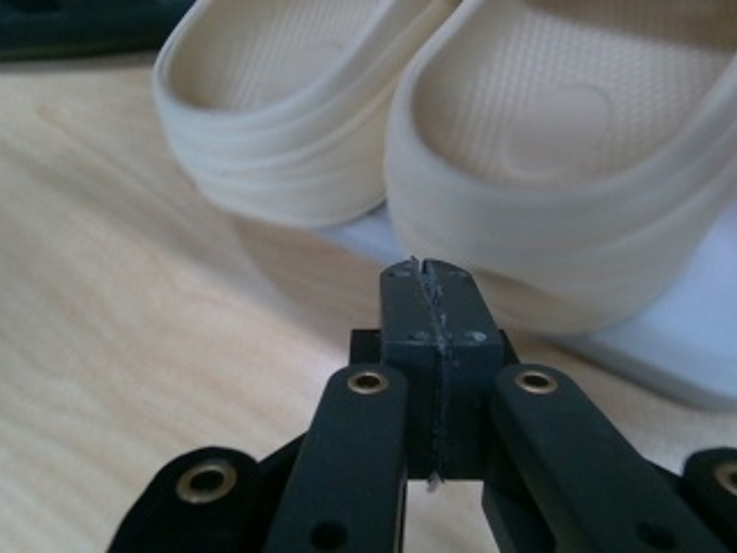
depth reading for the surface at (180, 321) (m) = 0.184
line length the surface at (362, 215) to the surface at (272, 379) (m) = 0.063
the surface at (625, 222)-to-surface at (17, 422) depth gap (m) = 0.075
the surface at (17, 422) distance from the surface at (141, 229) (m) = 0.084
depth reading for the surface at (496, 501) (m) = 0.073
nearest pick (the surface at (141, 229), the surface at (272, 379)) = surface at (272, 379)
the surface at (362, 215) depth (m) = 0.174
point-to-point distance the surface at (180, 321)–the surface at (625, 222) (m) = 0.149
